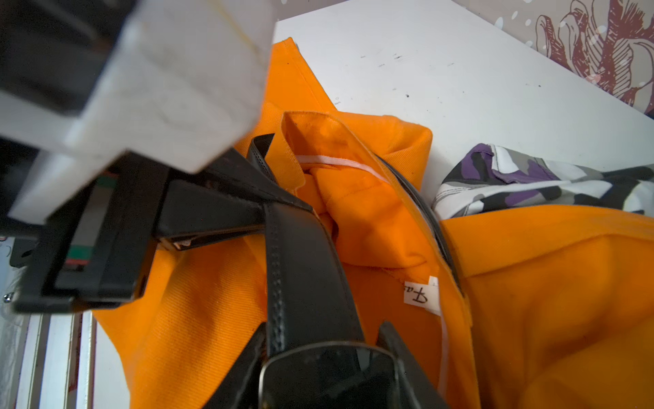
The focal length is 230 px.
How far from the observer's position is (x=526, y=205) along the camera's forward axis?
181 mm

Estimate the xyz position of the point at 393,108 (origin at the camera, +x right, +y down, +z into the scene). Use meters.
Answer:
(0.103, -0.131, 0.347)

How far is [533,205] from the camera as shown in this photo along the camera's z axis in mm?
180

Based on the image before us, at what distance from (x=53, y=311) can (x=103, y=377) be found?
209mm

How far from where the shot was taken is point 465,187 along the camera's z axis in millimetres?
236

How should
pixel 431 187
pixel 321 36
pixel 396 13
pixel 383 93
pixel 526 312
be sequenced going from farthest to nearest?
pixel 396 13 → pixel 321 36 → pixel 383 93 → pixel 431 187 → pixel 526 312

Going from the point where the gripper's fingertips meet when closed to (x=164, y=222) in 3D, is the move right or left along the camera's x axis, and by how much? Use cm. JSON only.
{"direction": "left", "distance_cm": 6.1}

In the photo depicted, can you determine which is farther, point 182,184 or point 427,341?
point 427,341

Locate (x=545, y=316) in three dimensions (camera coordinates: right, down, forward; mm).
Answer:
(140, 68, 146)

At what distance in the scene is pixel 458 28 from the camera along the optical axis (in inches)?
17.59

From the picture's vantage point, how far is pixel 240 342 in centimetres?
12.8

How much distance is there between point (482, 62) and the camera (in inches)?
15.41

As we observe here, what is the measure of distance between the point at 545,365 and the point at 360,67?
0.413 m

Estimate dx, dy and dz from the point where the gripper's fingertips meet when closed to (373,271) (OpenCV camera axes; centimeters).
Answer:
(4.1, 0.6, 10.4)

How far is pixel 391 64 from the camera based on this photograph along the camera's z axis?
399 mm

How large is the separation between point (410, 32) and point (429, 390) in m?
0.543

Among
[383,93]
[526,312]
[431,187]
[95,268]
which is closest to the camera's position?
[95,268]

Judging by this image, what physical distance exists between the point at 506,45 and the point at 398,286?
0.477 metres

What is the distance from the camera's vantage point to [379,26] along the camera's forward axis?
462 mm

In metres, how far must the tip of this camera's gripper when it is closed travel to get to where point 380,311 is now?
0.102

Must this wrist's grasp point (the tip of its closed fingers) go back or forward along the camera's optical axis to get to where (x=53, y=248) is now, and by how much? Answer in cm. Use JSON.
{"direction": "back", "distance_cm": 2.4}

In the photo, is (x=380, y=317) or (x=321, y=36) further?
(x=321, y=36)

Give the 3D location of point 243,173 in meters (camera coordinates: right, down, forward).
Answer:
(-0.040, -0.013, 0.112)

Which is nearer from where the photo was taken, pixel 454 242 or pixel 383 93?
pixel 454 242

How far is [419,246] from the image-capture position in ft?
0.602

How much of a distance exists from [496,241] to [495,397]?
9.2cm

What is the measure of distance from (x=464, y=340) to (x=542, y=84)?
1.364ft
